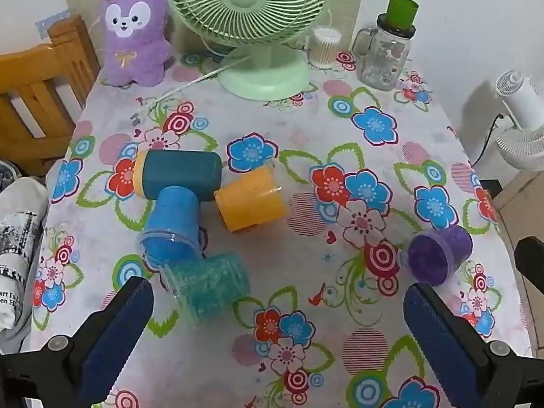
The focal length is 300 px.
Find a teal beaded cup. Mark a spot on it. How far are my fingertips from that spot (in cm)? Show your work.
Where the fingertips would meet: at (275, 270), depth: about 13.1 cm
Teal beaded cup: at (210, 285), depth: about 28.1 cm
Ahead = object depth - fingertip depth = 28.1 - 13.1 = 15.0 cm
Right of the fingertips: about -6.4 cm
Down from the fingertips: about 5.6 cm
Total distance = sqrt(ahead^2 + right^2 + down^2) = sqrt(15.0^2 + (-6.4)^2 + 5.6^2) = 17.2 cm
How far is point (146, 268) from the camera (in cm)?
34.1
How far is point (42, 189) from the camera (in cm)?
55.6
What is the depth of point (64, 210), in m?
0.370
